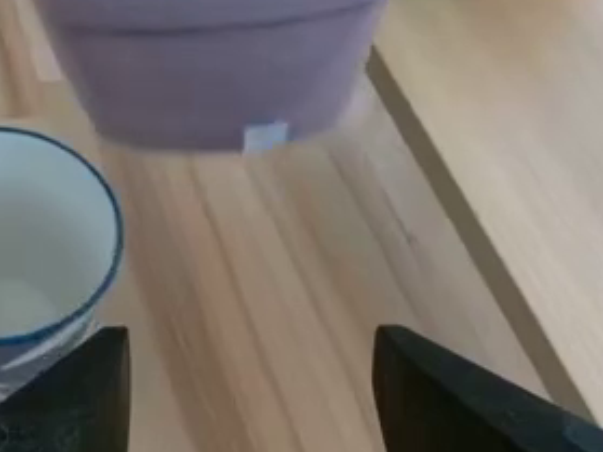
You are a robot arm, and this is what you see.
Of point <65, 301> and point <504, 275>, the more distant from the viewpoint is point <65, 301>.
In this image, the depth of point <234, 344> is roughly 35.2 centimetres.
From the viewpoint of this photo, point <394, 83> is 27.5 centimetres away.
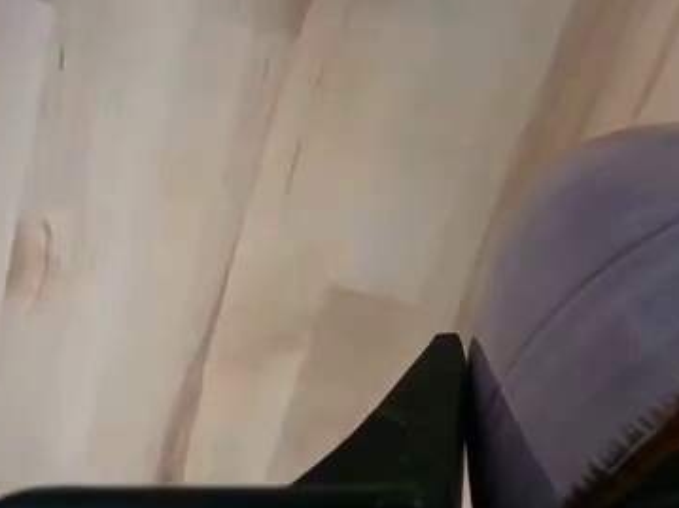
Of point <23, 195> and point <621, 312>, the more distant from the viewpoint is point <23, 195>.
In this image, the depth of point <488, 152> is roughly 28.2 centimetres.
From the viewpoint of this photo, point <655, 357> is 5.9 centimetres away.
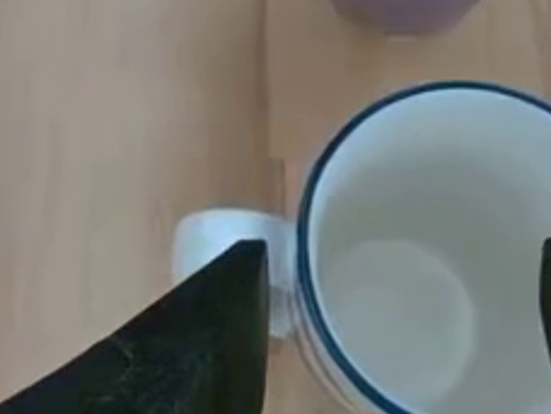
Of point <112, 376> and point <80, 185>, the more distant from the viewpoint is point <80, 185>.
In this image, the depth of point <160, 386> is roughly 6.8 centimetres.
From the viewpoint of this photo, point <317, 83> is 30.8 centimetres away.
